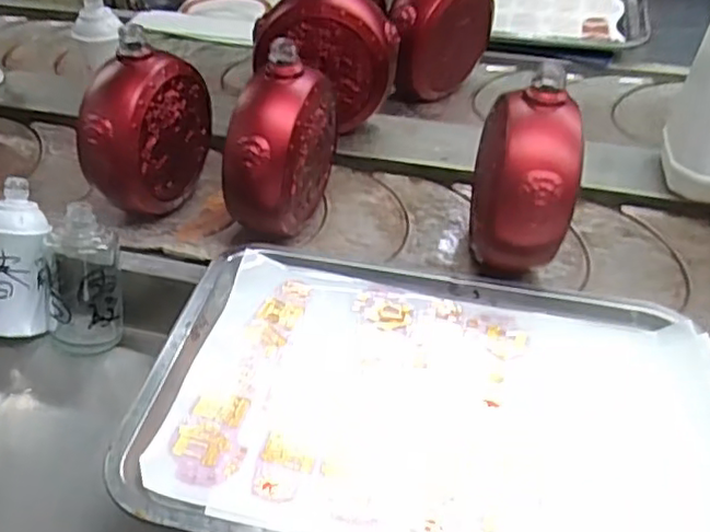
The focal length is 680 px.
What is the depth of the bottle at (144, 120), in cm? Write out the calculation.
Endpoints: (137, 25), (137, 215)
Physical size ≈ 16.7 cm
Size in pixels = 215 - 25 = 190 px
Distance from the camera = focal length * physical size / size in pixels = 680 * 16.7 / 190 = 59.8 cm
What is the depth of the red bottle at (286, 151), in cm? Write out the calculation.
Endpoints: (291, 39), (250, 231)
Physical size ≈ 16.2 cm
Size in pixels = sqrt((291 - 250)^2 + (231 - 39)^2) = 196 px
Distance from the camera = focal length * physical size / size in pixels = 680 * 16.2 / 196 = 56.2 cm
